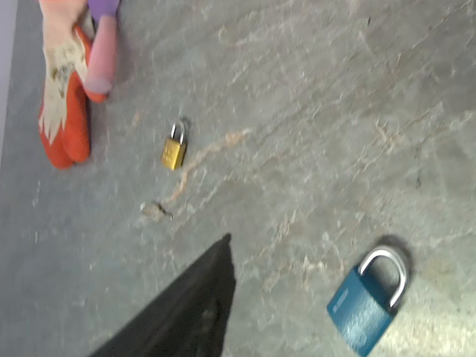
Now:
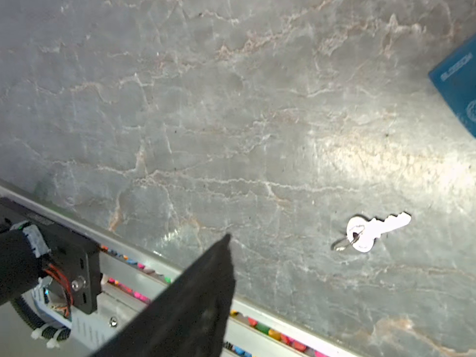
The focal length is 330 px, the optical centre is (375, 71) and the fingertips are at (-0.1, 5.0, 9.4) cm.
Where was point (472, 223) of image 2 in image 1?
out of view
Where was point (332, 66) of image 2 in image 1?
[272, 301]
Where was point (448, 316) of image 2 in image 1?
out of view
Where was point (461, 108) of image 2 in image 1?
[349, 336]
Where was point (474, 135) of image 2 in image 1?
out of view
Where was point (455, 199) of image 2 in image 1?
out of view
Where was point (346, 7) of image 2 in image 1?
[277, 252]
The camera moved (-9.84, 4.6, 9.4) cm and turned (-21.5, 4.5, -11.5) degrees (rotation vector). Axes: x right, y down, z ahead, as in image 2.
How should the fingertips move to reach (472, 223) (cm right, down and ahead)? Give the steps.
Match in image 1: out of view, so can't triangulate
Estimated depth ≈ 17.4 cm
Right of the camera ≈ 5.1 cm
Down from the camera ≈ 7.5 cm
Offset = (right, down, depth) - fingertips = (5.1, 7.5, 17.4) - (-0.1, 5.0, 9.4) = (5.2, 2.5, 8.0) cm
Between the fingers? no
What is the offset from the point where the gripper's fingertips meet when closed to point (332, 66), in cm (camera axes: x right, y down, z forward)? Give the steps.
Match in image 1: (272, 301)
Lens distortion: small
Without the rotation = (272, 301) rotated by (21.5, -4.5, 11.5) degrees = (233, 131)
Parallax in x = 233 - 332 = -99 px
Pixels from centre = 233 - 375 = -142 px
Depth = (focal length * move right - pixels from centre * move ahead) / parallax = (330 * (-9.84) - (-142) * 9.4) / (-99) = (-3247.2 - (-1334.8)) / (-99) = -1912.4 / (-99) = 19.3 cm
Right of the camera = (x - centre x) * depth / focal length = (332 - 375) * 19.3 / 330 = -2.5 cm
Down from the camera = (y - centre y) * depth / focal length = (66 - 71) * 19.3 / 330 = -0.3 cm
Offset = (right, down, depth) - fingertips = (-2.5, -0.3, 19.3) - (-0.1, 5.0, 9.4) = (-2.4, -5.3, 9.9) cm
Between the fingers? no
